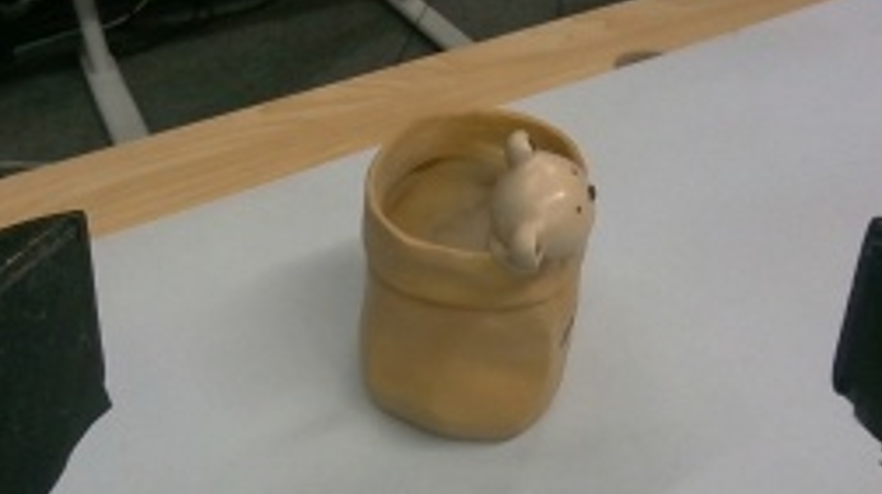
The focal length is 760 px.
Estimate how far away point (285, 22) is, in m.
1.907
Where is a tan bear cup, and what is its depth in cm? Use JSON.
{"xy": [442, 345], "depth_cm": 22.3}
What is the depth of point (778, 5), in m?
0.549
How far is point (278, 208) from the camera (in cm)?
34.1
